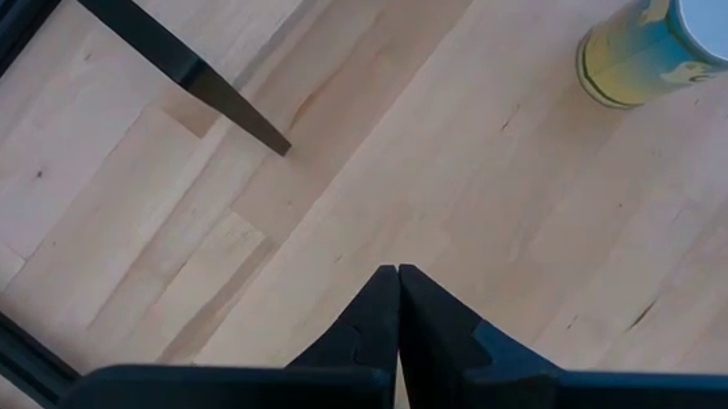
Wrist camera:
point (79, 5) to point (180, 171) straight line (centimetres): 14.5
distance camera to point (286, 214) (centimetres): 30.8
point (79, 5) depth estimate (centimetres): 30.7
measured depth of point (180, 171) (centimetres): 30.7
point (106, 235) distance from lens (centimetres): 30.5
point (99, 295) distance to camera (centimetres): 30.4
